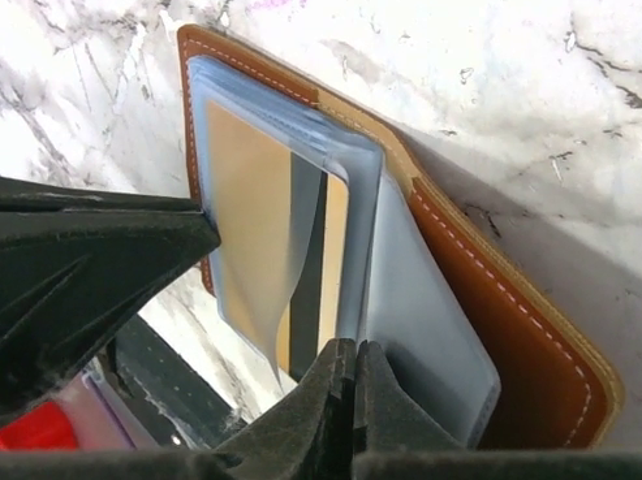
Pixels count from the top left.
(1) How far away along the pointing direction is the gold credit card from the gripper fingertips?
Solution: About 0.030 m
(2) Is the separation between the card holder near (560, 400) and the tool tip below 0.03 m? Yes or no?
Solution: No
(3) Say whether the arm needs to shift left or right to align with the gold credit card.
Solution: Left
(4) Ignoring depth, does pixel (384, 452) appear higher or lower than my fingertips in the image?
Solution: Lower
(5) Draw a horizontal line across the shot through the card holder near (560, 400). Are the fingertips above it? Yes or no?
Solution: Yes
